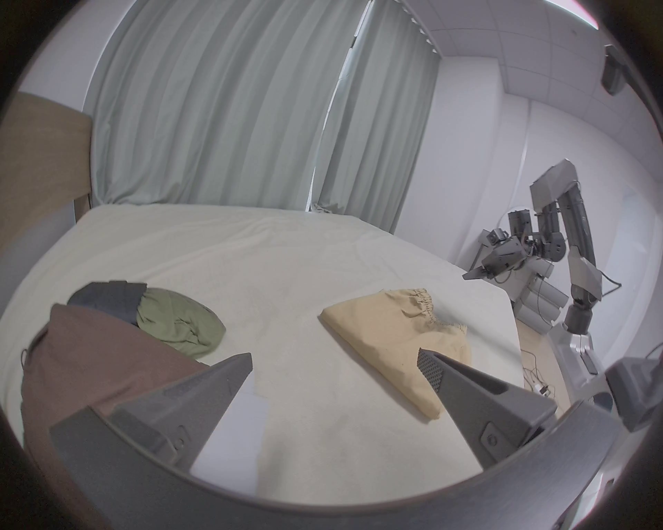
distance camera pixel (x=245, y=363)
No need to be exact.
8 cm

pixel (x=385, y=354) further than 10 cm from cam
Yep

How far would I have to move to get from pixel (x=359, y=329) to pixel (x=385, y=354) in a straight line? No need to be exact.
6 cm

